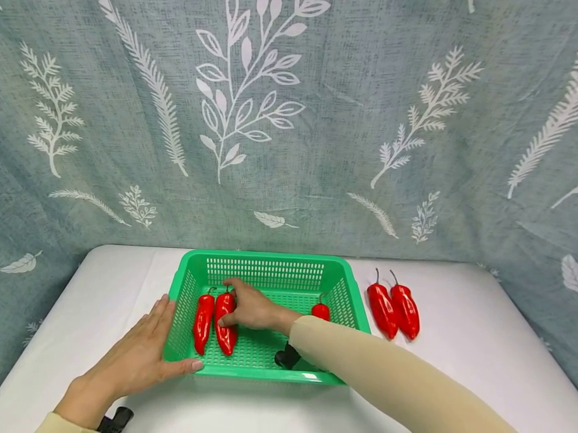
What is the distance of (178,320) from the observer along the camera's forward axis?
0.519 meters

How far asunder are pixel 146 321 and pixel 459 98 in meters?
0.620

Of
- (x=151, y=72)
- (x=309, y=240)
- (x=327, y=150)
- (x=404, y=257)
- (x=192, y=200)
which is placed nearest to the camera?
(x=151, y=72)

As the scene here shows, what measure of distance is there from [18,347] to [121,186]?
40.4 centimetres

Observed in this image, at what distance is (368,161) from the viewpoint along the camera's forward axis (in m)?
0.534

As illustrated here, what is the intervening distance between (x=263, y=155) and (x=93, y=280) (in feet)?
1.653

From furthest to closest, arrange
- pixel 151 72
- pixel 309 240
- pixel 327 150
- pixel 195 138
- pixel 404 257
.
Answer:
pixel 404 257 → pixel 309 240 → pixel 327 150 → pixel 195 138 → pixel 151 72

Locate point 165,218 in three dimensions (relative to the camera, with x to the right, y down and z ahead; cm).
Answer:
(-28.8, 0.6, 66.5)

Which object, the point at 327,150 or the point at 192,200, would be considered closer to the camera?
the point at 327,150

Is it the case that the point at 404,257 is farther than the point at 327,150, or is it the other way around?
the point at 404,257

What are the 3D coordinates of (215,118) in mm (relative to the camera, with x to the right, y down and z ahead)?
(-117, -174, 464)

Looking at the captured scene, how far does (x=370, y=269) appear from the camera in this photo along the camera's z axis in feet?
2.532

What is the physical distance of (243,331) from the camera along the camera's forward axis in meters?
0.597

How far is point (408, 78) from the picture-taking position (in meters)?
0.468

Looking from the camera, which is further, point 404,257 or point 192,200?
point 404,257

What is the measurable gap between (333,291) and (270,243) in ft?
0.611

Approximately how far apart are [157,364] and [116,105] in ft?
1.474

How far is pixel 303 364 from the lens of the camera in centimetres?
48.5

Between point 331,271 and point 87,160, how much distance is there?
0.552 metres

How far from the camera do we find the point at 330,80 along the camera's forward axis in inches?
17.07

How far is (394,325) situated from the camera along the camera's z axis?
0.628 m

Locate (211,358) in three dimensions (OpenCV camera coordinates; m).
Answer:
(-0.143, 0.293, 0.537)

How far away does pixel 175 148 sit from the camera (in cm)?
51.1
